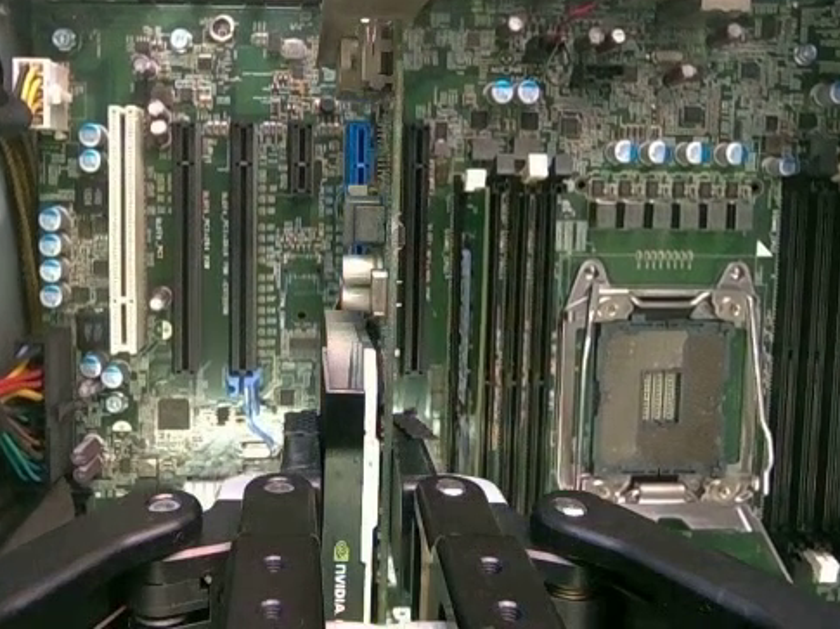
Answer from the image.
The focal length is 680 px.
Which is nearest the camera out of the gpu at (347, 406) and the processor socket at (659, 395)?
the gpu
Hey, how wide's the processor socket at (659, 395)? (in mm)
78 millimeters
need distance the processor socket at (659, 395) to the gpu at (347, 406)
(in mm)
177 millimeters
